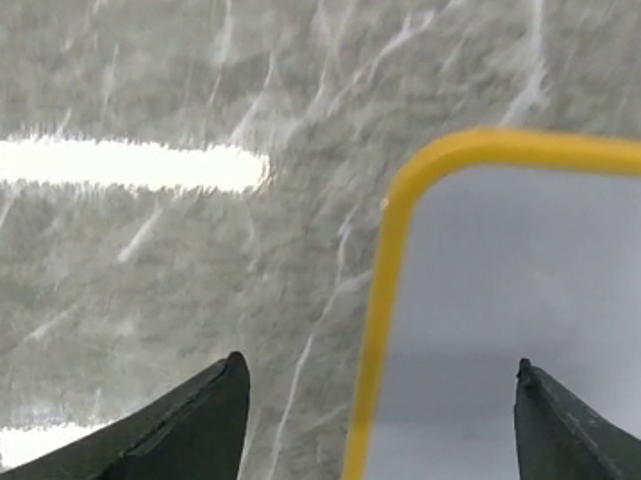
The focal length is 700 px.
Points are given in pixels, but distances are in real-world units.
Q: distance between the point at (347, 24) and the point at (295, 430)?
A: ~0.163 meters
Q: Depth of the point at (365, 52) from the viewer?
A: ~0.279 meters
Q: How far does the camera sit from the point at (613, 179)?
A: ~0.138 meters
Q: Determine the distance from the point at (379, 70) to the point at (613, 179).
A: ~0.156 meters
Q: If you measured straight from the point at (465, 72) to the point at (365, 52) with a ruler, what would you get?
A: ~0.041 meters
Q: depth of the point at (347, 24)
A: ~0.278 meters
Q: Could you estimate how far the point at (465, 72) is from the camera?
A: ~0.281 meters
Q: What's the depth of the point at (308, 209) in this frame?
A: ~0.280 meters
